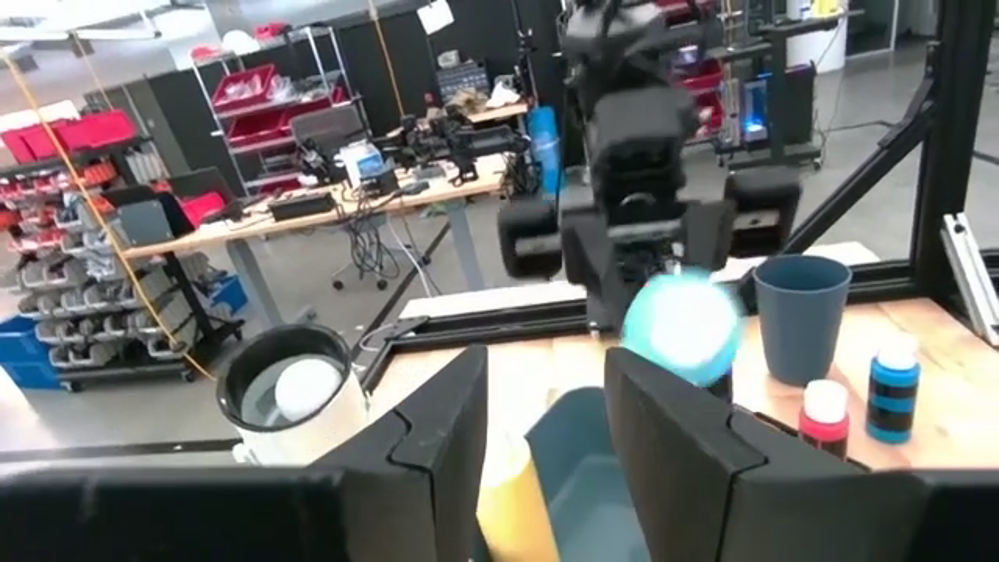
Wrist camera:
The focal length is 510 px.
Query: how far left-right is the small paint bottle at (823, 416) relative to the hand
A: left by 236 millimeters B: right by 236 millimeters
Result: B
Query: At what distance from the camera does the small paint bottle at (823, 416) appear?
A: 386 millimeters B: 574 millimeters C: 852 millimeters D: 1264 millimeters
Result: A
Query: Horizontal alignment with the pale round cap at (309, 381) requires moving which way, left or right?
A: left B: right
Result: A
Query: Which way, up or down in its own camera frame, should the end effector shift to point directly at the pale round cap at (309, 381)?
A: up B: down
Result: B
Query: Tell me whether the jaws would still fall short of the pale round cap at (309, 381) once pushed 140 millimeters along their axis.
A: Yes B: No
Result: A
